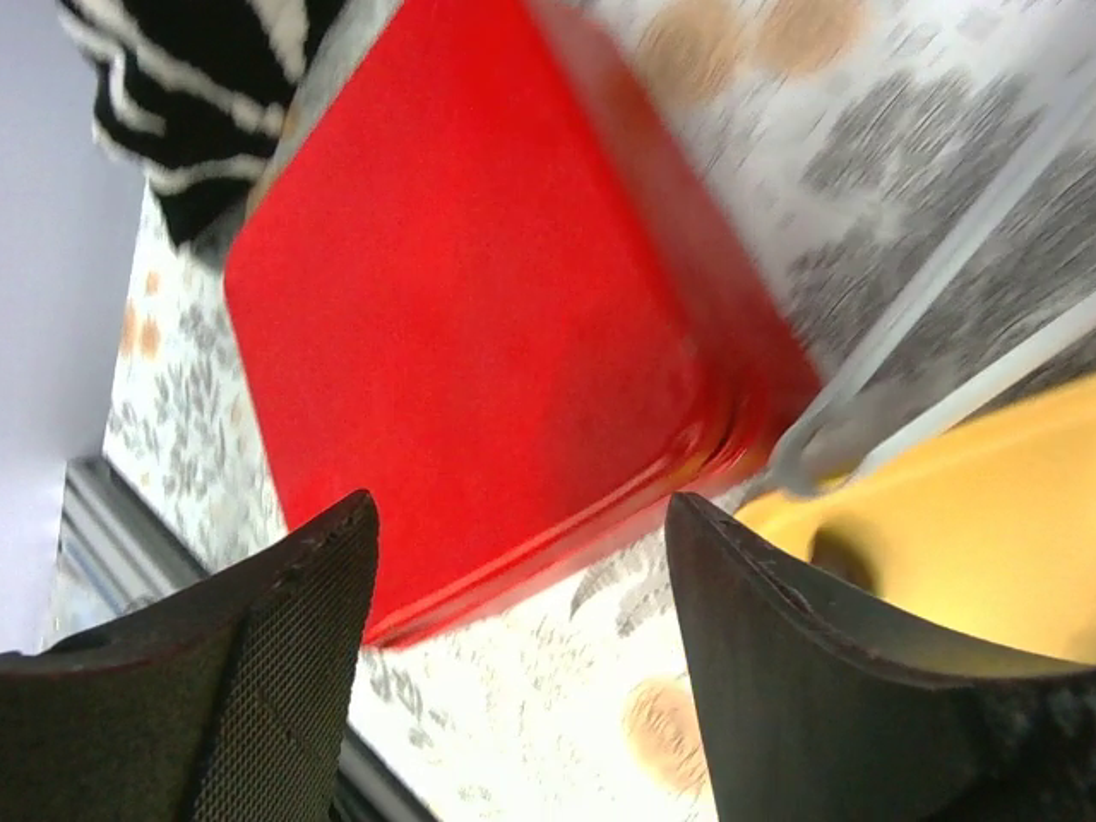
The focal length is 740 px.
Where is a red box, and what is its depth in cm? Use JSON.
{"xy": [528, 367], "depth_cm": 20.9}
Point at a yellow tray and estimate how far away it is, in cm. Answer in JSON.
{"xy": [1047, 530], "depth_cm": 19.0}
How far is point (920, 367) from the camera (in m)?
0.209
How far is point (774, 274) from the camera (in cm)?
23.5
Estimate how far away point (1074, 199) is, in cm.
18.6
